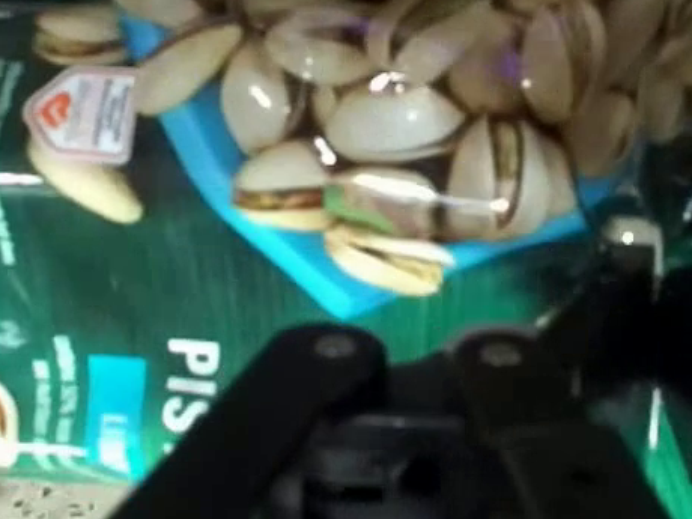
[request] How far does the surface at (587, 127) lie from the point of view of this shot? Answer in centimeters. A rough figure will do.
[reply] 15 centimeters
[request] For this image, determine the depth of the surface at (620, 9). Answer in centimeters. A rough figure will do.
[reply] 15 centimeters
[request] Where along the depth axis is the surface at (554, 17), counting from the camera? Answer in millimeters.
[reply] 151 millimeters
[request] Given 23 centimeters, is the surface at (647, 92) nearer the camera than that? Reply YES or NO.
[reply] YES
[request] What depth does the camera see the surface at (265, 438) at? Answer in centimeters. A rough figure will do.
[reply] 11 centimeters
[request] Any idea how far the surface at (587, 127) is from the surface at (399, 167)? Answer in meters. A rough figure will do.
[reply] 0.03 meters
